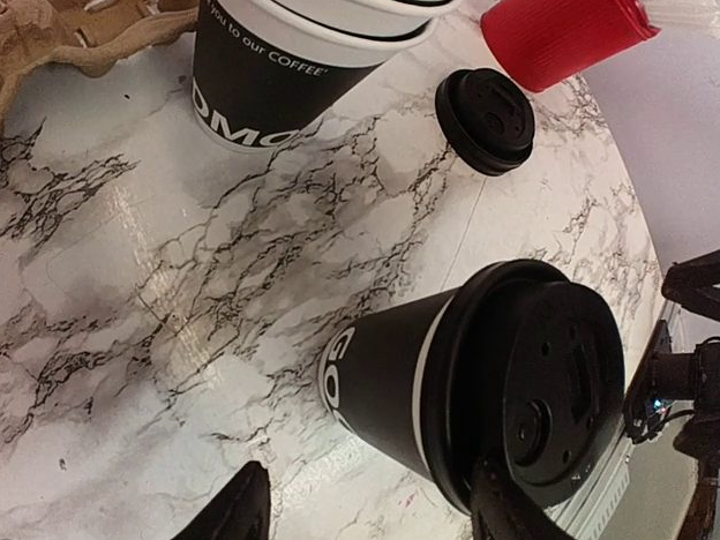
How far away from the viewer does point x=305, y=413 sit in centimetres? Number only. 18.6
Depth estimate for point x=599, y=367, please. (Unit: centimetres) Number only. 11.3
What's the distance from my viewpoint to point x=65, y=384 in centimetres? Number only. 13.2
